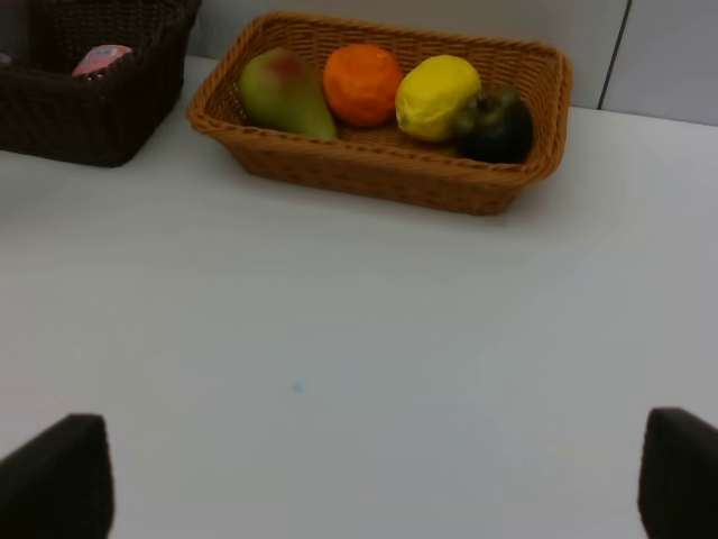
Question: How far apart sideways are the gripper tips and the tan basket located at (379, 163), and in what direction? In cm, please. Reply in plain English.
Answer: 2.2 cm to the right to line up with the tan basket.

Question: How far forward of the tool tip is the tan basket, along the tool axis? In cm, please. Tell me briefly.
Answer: 39.4 cm forward.

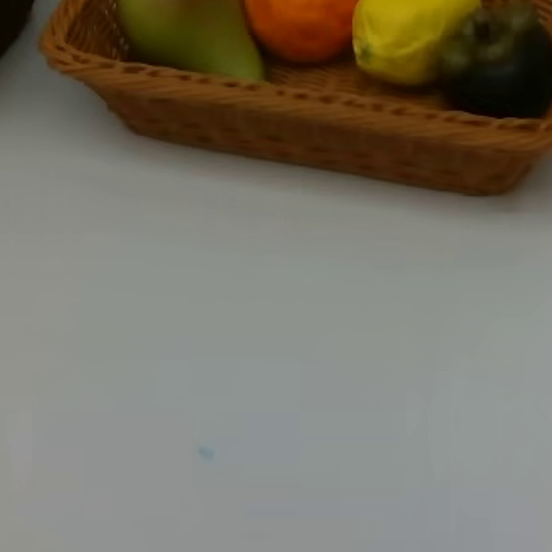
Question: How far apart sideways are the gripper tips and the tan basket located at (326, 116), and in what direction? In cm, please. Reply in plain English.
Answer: 2.1 cm to the right to line up with the tan basket.

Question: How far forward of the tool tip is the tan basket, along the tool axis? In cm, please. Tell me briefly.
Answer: 39.4 cm forward.

